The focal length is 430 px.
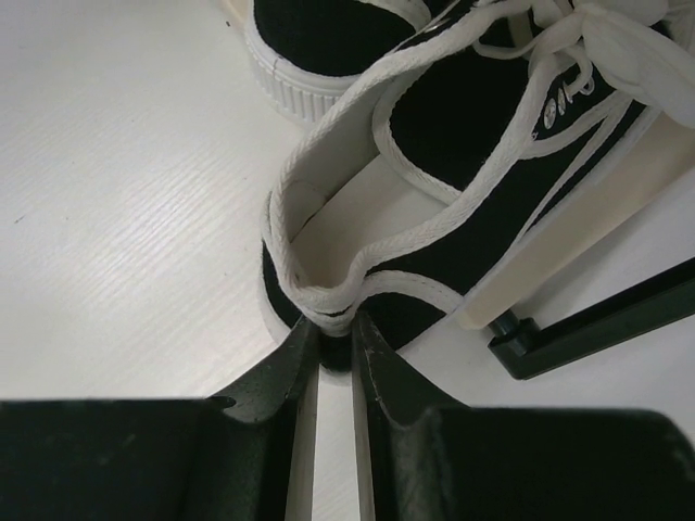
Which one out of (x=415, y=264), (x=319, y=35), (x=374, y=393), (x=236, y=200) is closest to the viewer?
(x=374, y=393)

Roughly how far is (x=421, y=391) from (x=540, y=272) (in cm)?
14.1

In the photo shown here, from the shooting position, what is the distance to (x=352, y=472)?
0.219 m

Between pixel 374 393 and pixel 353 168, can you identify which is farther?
pixel 353 168

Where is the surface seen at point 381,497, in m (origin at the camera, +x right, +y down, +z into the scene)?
(0.005, 0.035, 0.063)

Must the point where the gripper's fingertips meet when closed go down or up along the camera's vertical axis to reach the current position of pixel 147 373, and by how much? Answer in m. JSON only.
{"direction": "down", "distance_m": 0.040}

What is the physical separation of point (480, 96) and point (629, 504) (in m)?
0.130

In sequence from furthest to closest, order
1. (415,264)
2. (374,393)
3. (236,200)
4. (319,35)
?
1. (236,200)
2. (319,35)
3. (415,264)
4. (374,393)

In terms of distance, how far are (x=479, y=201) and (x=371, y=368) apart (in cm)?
6.3

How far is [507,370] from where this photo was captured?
0.212 meters

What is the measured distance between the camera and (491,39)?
13.6cm

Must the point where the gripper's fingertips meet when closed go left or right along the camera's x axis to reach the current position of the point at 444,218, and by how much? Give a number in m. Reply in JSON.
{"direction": "right", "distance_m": 0.032}

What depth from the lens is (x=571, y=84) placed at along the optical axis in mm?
131

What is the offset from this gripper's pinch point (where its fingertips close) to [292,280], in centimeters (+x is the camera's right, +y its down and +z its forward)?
(-1.2, -1.5, -2.5)

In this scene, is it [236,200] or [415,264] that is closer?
[415,264]

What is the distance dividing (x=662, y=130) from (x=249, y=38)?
0.646ft

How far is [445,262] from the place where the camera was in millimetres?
132

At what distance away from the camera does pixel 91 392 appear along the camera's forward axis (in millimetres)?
231

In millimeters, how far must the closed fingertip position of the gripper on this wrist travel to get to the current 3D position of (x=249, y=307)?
96

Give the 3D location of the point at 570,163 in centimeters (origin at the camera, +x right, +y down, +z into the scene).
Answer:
(7.4, -3.3, 13.9)

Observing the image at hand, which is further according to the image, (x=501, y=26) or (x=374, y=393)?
(x=501, y=26)

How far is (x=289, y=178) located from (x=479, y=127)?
0.205ft

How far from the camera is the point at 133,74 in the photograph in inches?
9.79

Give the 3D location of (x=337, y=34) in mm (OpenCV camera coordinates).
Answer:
(-4, -85, 156)

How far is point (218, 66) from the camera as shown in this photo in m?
0.246

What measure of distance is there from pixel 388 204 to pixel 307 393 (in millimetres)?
75

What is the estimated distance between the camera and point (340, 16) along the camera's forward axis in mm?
152
